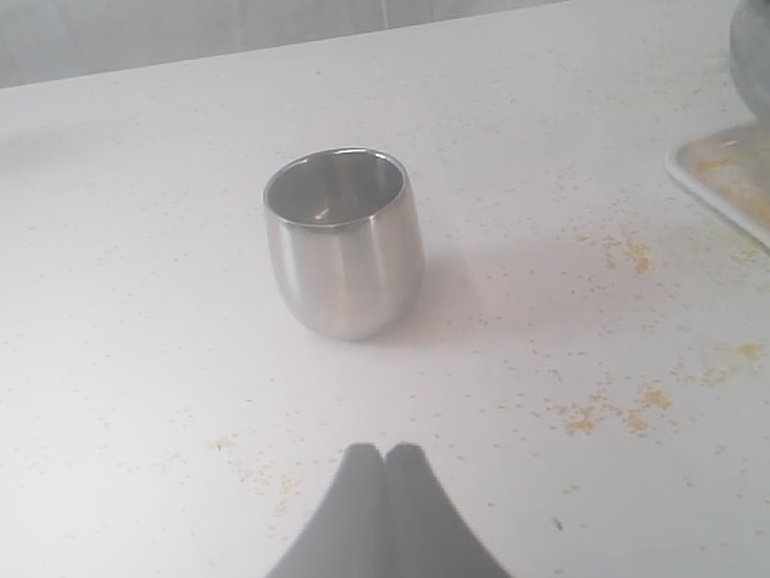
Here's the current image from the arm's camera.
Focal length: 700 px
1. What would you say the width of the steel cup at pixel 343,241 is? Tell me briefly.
The physical width of the steel cup at pixel 343,241 comes out to 2.8 inches.
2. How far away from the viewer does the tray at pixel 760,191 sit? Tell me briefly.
In camera coordinates, the tray at pixel 760,191 has a depth of 15.8 inches.
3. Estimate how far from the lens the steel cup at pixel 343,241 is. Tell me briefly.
The steel cup at pixel 343,241 sits 12.0 inches from the camera.
